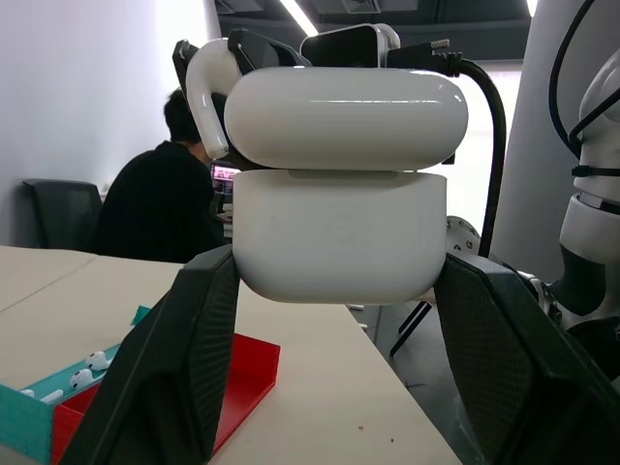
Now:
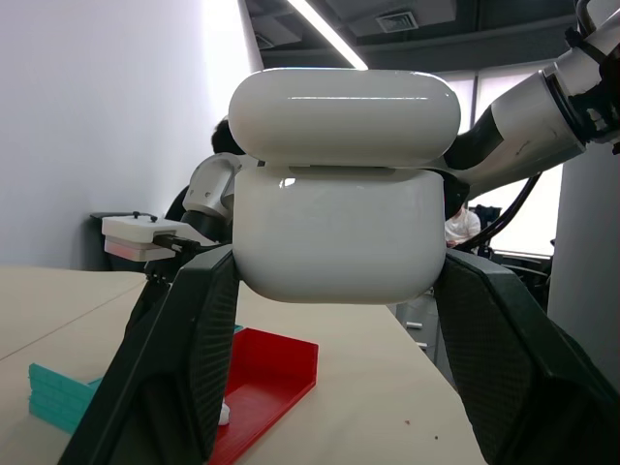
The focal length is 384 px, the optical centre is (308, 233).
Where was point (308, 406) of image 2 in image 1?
[269, 408]
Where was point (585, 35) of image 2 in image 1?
moved
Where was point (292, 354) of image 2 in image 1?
[253, 355]
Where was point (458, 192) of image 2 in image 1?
hidden
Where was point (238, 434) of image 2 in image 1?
hidden
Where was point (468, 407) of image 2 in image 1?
on the gripper
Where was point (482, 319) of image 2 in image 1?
on the gripper
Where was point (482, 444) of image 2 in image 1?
on the gripper
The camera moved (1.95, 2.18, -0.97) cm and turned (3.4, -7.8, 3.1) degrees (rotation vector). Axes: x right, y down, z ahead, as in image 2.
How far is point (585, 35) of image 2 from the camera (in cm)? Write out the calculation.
Same point in image 1: it moved, so can't triangulate
Depth by eye ≈ 27.8 cm
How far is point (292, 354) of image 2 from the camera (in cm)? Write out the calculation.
Same point in image 1: (253, 355)
Lens distortion: small
With the camera's turn undone = (253, 355) rotated by (-3.4, 7.8, -3.1) degrees = (312, 381)
Disparity in y = 381 - 354 = 27 px
Pixels from centre = 381 - 233 = 148 px
Depth = (focal length * move down - pixels from centre * move ahead) / disparity = (384 * 2.18 - 148 * (-0.97)) / 27 = (837.12 - (-143.56)) / 27 = 980.68 / 27 = 36.3 cm
